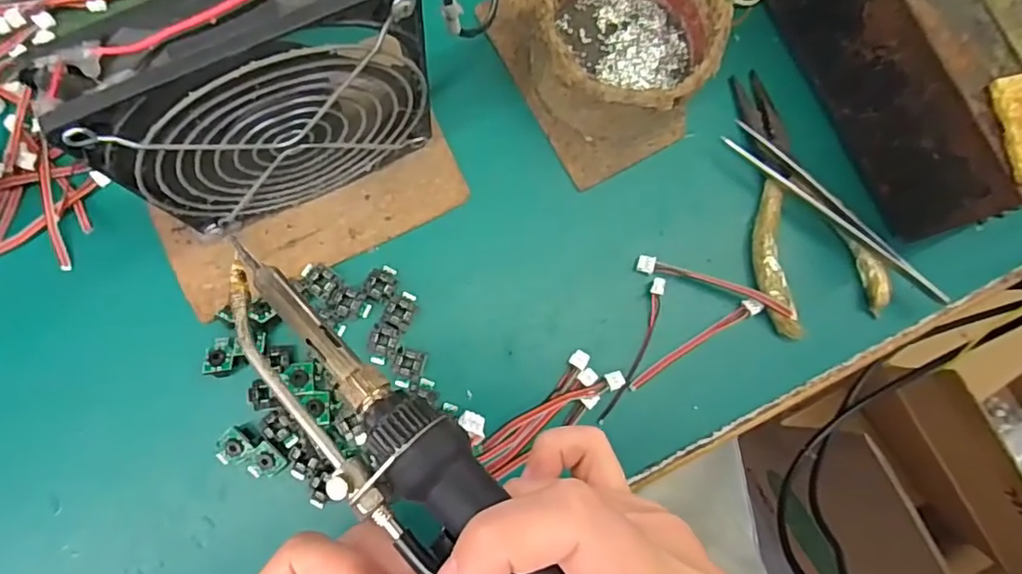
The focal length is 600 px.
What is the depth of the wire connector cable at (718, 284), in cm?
28.9
